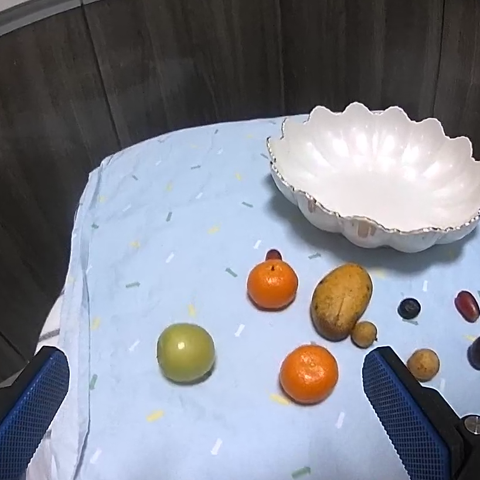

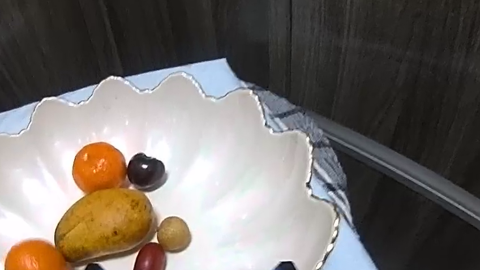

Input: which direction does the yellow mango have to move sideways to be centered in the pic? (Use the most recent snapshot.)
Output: right
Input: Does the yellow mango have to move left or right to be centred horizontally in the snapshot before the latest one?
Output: left
